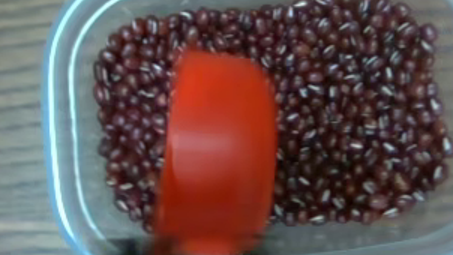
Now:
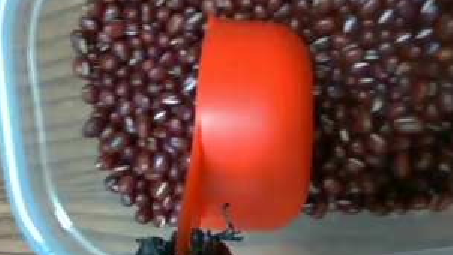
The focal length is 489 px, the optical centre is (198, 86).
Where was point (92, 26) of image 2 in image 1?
[110, 58]
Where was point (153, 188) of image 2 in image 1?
[157, 200]
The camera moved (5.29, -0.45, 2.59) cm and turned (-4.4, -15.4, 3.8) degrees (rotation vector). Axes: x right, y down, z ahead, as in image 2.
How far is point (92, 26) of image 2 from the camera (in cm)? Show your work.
Same point in image 1: (110, 58)
Lens distortion: small
With the camera's turn undone = (110, 58) rotated by (4.4, 15.4, -3.8) degrees = (239, 22)
Disparity in x = 239 - 92 = 147 px
Pixels from centre = 239 - 198 = 41 px
Depth = (focal length × move right - pixels from centre × move ahead) / disparity = (489 × 5.29 - 41 × 2.59) / 147 = (2586.81 - 106.19) / 147 = 2480.62 / 147 = 16.9 cm
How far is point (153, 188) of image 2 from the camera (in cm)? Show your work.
Same point in image 1: (157, 200)
Lens distortion: small
With the camera's turn undone = (157, 200) rotated by (4.4, 15.4, -3.8) degrees = (296, 160)
Disparity in x = 296 - 153 = 143 px
Pixels from centre = 296 - 198 = 98 px
Depth = (focal length × move right - pixels from centre × move ahead) / disparity = (489 × 5.29 - 98 × 2.59) / 143 = (2586.81 - 253.82) / 143 = 2332.99 / 143 = 16.3 cm
